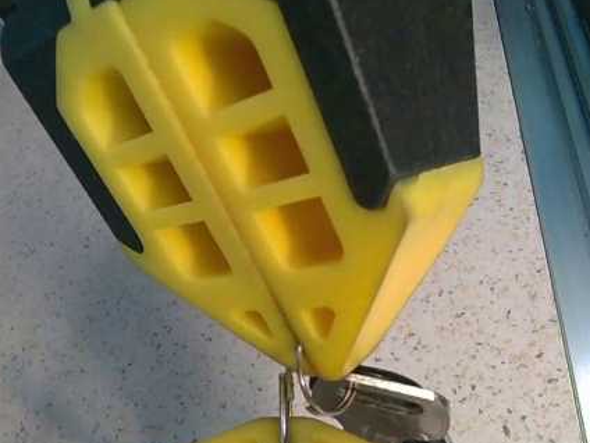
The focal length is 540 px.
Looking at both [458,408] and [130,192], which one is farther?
[458,408]

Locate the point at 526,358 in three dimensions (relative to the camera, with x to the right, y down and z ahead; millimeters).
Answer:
(112, 67, 262)

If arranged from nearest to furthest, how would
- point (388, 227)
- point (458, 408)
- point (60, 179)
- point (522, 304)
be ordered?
point (388, 227), point (458, 408), point (522, 304), point (60, 179)

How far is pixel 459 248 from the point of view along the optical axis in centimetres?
31.4

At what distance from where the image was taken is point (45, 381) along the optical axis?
0.34 metres

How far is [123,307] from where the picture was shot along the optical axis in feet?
1.19

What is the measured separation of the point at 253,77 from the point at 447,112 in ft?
0.09

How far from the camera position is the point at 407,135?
6.4cm

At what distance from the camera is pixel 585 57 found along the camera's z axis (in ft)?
1.27

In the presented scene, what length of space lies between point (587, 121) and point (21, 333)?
40.9 cm

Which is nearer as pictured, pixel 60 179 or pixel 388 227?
pixel 388 227

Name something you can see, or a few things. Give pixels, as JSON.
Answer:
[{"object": "key", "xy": [390, 406]}]

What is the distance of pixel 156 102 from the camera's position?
0.220 ft

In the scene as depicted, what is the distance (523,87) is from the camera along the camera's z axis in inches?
15.40

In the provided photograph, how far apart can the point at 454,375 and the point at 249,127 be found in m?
0.24

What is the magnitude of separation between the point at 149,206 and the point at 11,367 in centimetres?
34.1

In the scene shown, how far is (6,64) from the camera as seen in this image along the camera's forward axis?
7.7cm

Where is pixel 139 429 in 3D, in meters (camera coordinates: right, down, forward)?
(-0.088, 0.118, 0.297)
